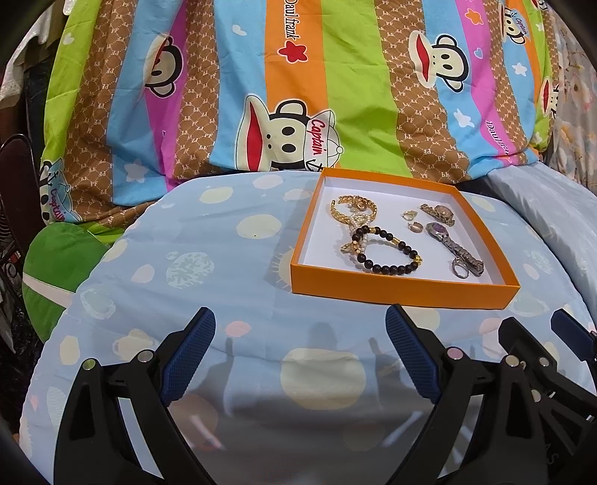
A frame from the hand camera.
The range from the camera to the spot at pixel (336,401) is 11 cm.
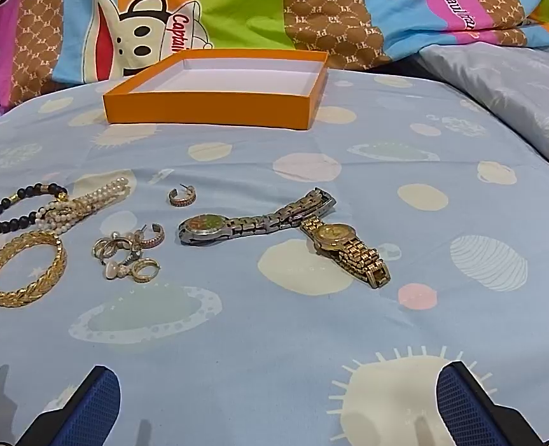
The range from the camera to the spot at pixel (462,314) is 17 cm.
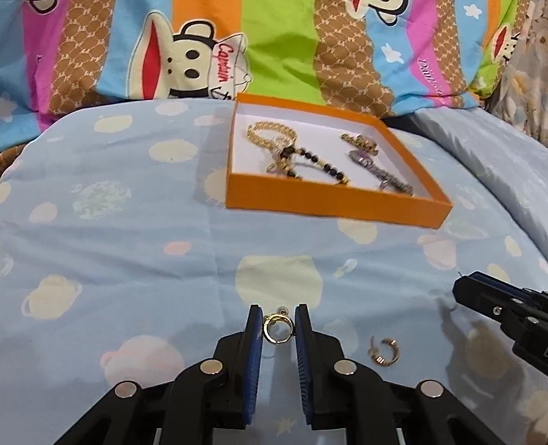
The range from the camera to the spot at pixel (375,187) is 28 cm.
